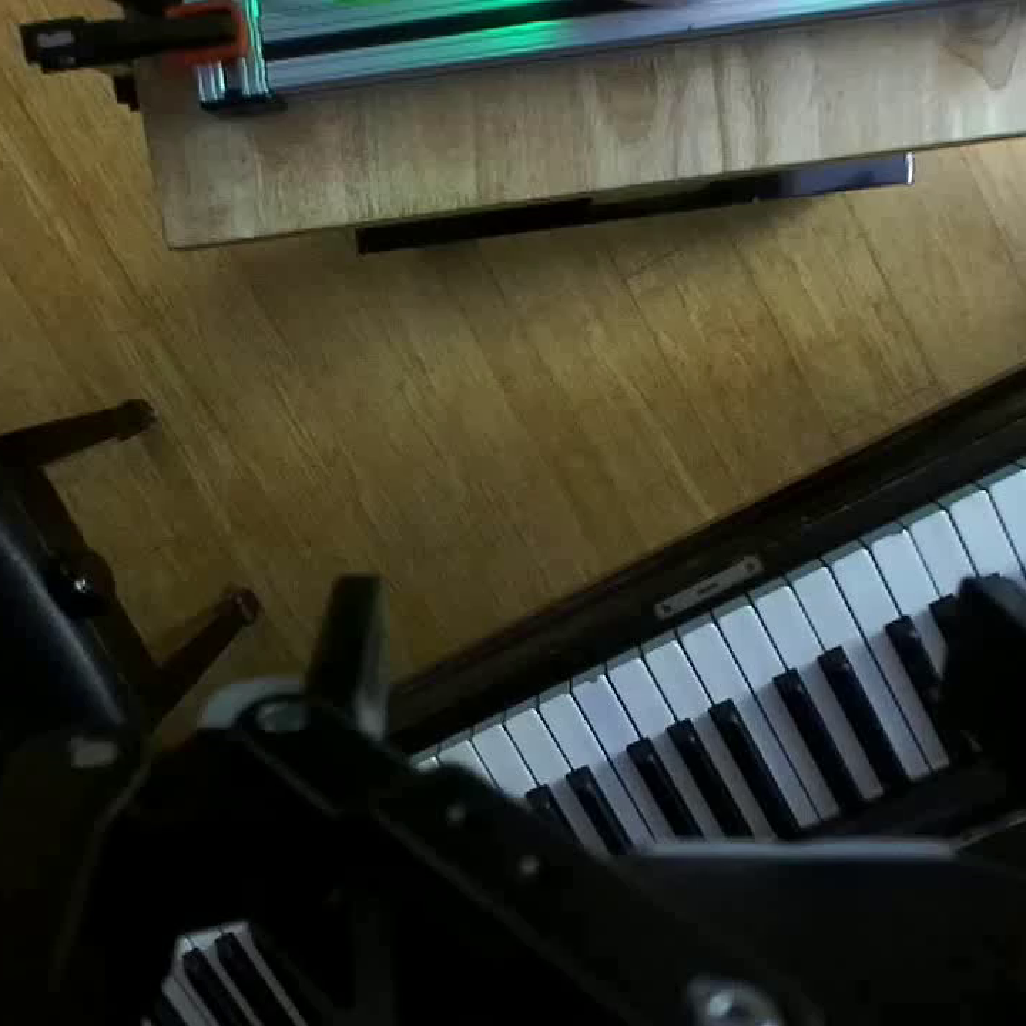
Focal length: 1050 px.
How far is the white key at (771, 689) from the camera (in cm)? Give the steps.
Actual size ≈ 14.7 cm
Edge pixels: (728, 602), (834, 813)
Size in pixels = sqrt((834 - 728)^2 + (813 - 602)^2) = 236 px
Distance = focal length * actual size / size in pixels = 1050 * 14.7 / 236 = 65.4 cm
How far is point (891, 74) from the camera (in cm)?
54.2
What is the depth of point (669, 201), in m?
1.148
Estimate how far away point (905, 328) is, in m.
1.274
